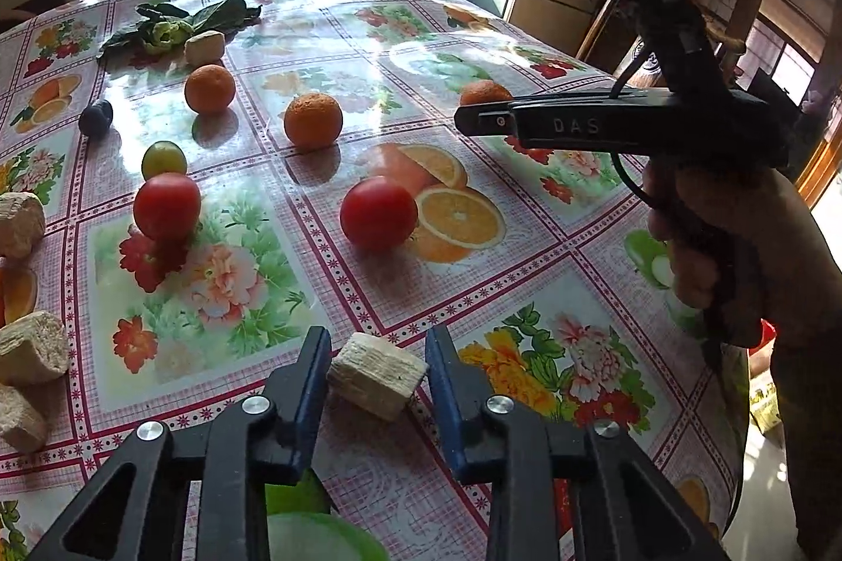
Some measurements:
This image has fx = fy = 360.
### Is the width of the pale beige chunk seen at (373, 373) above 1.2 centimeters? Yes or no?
yes

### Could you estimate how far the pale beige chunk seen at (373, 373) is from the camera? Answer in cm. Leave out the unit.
10.3

